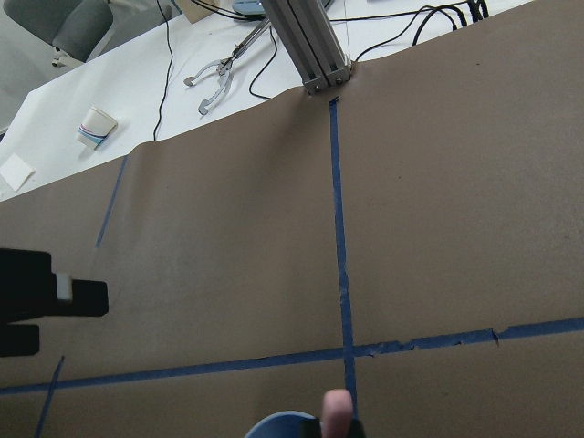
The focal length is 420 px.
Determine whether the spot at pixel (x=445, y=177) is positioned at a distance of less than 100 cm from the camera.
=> Yes
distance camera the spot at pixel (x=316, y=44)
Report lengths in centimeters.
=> 55.1 cm
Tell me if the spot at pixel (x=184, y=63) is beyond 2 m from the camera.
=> No
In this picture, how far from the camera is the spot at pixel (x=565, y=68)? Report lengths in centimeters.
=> 45.1 cm
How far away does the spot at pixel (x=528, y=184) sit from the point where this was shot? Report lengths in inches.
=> 15.9 in
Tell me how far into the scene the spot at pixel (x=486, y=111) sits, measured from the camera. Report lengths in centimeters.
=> 46.8 cm
